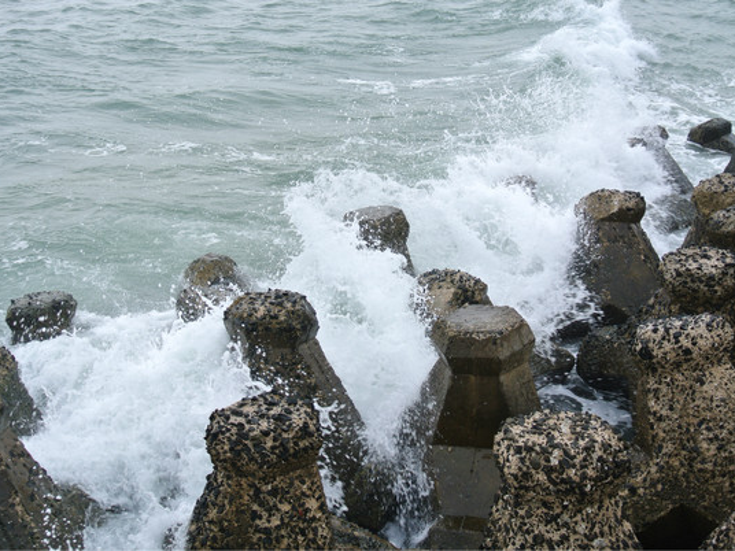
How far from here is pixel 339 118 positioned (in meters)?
12.5

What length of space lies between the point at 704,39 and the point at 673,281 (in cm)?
1883

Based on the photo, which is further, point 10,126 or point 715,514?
point 10,126

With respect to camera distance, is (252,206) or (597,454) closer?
(597,454)

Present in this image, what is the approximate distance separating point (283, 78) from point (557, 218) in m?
8.73

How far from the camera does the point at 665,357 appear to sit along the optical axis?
328 centimetres

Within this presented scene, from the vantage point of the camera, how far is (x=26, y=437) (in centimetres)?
395

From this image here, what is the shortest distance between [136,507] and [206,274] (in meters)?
2.02

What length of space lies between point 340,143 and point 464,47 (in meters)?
8.49

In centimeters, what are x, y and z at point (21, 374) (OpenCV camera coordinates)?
(-184, 53, 444)

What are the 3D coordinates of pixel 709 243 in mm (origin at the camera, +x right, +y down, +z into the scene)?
(2024, -191, 5022)

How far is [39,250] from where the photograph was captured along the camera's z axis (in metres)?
8.19

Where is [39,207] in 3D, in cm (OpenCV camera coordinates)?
(-361, -75, 919)

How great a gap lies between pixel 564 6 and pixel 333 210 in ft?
56.4

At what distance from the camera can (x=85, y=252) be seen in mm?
8163

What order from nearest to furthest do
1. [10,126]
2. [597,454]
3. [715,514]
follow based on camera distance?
[597,454] → [715,514] → [10,126]

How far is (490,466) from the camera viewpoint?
368 centimetres

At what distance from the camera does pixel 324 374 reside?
3.78 metres

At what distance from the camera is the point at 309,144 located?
11230mm

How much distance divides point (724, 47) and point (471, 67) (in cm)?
720

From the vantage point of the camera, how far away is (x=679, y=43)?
2001 centimetres

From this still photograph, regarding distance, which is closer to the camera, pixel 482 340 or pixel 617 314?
pixel 482 340

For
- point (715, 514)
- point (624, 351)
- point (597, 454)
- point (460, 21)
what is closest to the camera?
point (597, 454)
